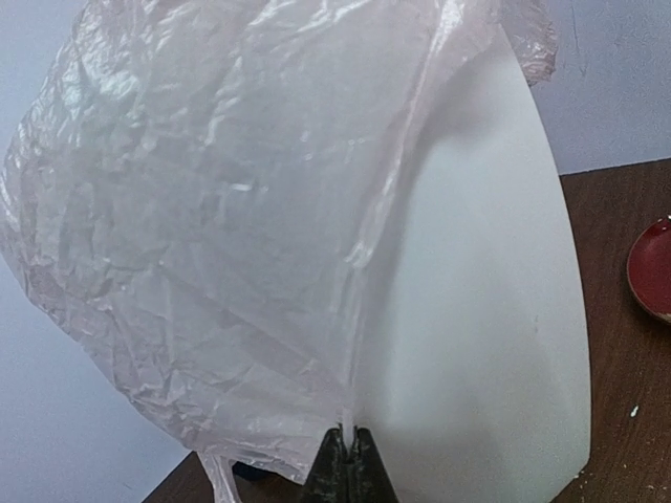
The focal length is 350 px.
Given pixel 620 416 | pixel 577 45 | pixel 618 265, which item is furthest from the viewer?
pixel 577 45

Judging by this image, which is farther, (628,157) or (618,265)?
(628,157)

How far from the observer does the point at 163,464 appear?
487mm

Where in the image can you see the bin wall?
(482, 314)

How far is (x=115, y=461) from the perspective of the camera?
1.475ft

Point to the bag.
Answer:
(210, 241)

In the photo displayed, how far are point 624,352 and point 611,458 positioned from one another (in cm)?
9.0

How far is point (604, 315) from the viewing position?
0.834ft

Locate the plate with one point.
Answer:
[655, 267]

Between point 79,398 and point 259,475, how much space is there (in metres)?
0.340

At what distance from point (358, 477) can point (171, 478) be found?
0.585 metres

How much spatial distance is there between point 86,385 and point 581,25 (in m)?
0.920

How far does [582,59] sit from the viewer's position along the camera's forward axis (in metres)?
0.371

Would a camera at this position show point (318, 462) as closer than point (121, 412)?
Yes

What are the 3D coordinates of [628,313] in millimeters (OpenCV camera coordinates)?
(246, 44, 235)

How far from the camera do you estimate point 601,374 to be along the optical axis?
0.712 feet

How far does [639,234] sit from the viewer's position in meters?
0.286

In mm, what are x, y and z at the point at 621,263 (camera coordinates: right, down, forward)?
(277, 1, 280)

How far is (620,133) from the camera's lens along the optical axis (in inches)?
15.19

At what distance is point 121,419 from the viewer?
0.463m
